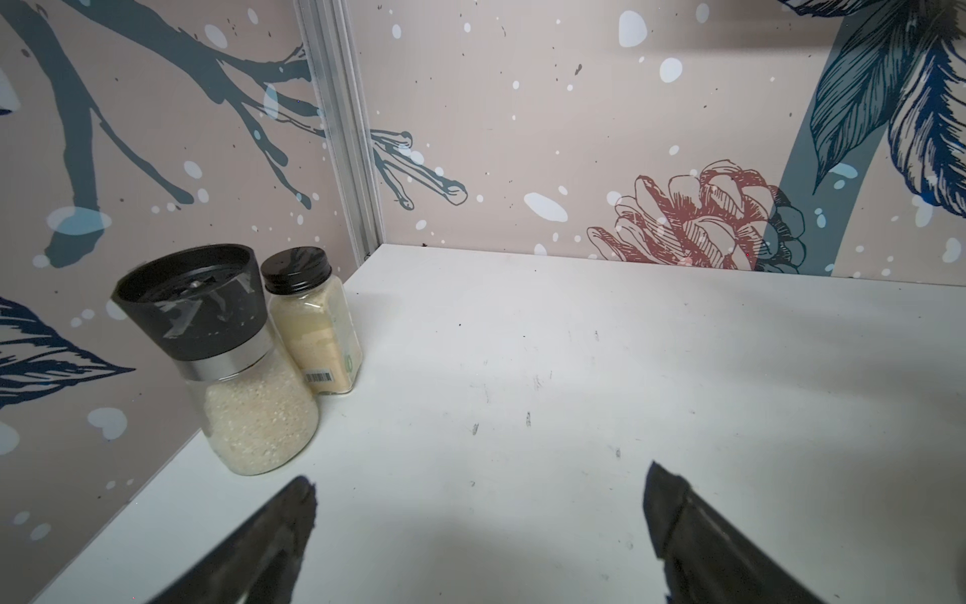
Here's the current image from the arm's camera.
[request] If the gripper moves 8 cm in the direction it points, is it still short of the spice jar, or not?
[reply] Yes.
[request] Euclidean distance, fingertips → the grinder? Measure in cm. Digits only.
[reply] 16.9
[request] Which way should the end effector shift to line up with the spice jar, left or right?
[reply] left
